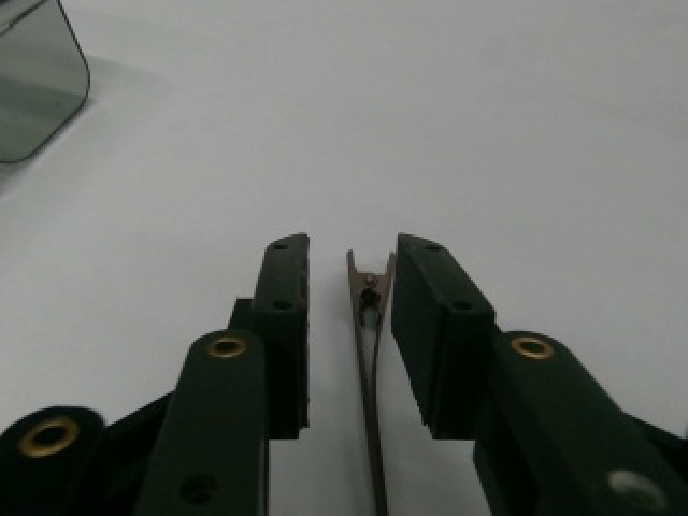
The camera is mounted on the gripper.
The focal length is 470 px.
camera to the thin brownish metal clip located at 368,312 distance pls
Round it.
~14 centimeters
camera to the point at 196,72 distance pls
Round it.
~22 centimeters
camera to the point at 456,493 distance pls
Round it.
~12 centimeters
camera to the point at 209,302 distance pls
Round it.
~14 centimeters
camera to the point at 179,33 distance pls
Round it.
~23 centimeters
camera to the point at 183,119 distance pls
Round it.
~20 centimeters
